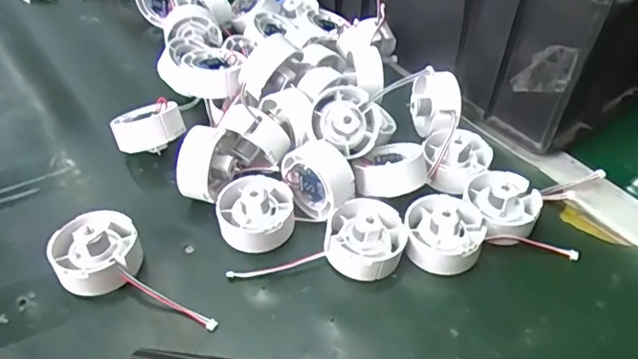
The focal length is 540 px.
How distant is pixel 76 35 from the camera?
24.64 inches

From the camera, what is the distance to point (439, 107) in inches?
17.79

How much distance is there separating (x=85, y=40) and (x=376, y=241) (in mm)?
440

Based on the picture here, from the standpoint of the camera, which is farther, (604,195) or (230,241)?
(604,195)

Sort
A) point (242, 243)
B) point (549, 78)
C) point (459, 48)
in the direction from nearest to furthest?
1. point (242, 243)
2. point (549, 78)
3. point (459, 48)

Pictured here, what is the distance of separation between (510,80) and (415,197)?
13.6 cm

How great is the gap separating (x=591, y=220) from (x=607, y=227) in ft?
0.038

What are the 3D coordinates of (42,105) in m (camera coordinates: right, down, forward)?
(-0.281, -0.075, 0.547)

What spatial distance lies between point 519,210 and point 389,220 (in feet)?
0.328

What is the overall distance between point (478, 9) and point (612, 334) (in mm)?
269

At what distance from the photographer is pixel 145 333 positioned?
0.340 m

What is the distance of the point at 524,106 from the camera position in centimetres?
44.9

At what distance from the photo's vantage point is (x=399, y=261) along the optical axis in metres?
0.371

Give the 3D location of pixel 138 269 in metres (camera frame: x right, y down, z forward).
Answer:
(-0.123, 0.061, 0.367)

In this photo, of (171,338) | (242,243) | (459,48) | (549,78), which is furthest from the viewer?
(459,48)

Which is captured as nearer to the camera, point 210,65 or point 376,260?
point 376,260

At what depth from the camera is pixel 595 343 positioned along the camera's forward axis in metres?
0.332

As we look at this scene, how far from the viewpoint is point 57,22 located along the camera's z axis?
633 millimetres

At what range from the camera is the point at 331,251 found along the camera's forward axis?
36.9cm

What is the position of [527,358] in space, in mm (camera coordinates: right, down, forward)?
(127, 109, 327)

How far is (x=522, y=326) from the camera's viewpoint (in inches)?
13.52

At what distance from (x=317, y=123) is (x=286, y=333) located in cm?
15.6

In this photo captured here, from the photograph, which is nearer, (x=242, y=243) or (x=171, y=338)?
(x=171, y=338)
